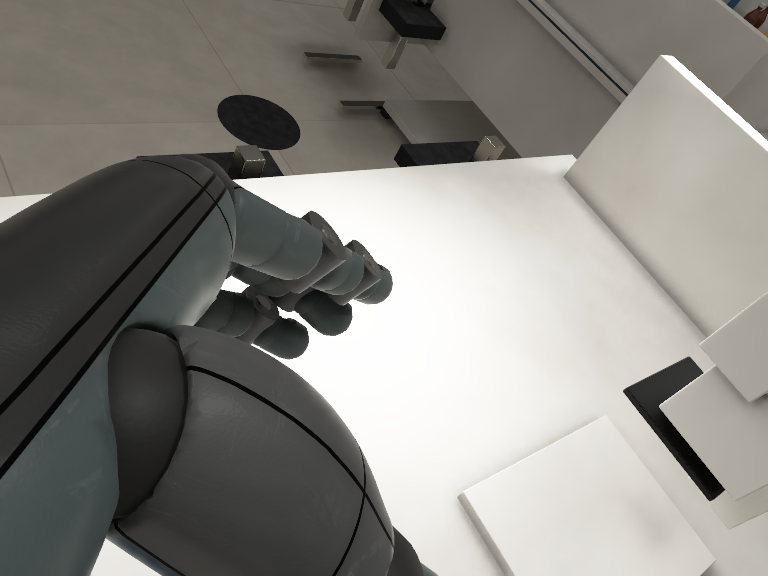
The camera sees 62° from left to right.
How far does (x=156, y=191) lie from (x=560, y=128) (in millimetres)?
2379

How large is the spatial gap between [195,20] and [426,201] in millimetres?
2339

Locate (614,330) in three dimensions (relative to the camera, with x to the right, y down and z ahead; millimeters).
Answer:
(422, 78, 1161)

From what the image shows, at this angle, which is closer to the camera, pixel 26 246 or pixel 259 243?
pixel 26 246

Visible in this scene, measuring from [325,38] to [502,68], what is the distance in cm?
131.0

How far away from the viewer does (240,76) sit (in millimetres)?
2854

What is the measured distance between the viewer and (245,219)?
0.498 ft

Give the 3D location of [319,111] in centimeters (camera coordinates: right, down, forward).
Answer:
(-29.9, -81.7, 293.4)

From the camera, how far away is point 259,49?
3.066m

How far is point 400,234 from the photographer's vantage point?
1085 millimetres

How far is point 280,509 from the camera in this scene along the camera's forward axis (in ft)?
0.293

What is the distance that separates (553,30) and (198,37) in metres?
1.627

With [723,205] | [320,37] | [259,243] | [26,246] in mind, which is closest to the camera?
[26,246]

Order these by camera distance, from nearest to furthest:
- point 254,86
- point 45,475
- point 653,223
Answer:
point 45,475
point 653,223
point 254,86

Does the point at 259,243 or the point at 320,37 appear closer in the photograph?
the point at 259,243

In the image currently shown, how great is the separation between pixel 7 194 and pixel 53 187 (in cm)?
13.4

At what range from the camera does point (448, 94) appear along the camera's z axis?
11.747ft

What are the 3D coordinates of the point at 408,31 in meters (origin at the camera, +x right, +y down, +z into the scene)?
(0.099, -1.036, 2.560)

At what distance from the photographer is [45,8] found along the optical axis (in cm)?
259.5

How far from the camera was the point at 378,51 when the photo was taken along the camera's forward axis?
140.42 inches

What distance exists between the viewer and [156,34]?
9.175ft

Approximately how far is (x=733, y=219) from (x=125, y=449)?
132.0 cm

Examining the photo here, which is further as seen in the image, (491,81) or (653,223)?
(491,81)
